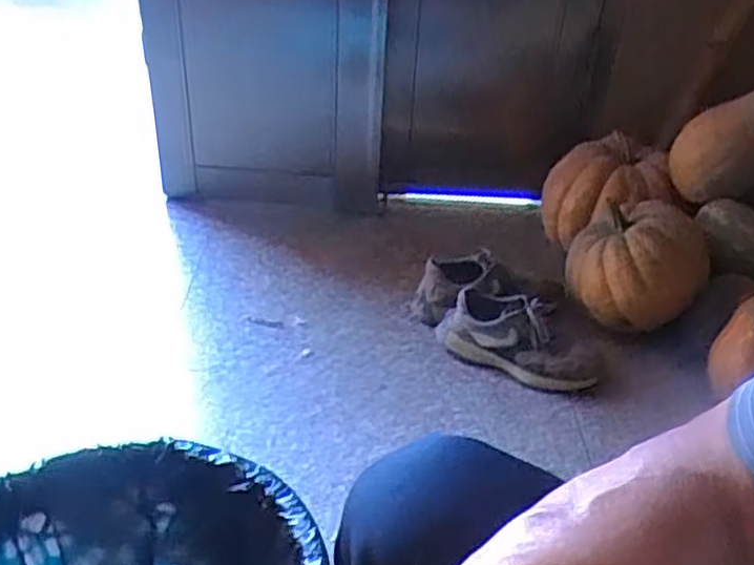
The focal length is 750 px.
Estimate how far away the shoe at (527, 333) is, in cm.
115.7
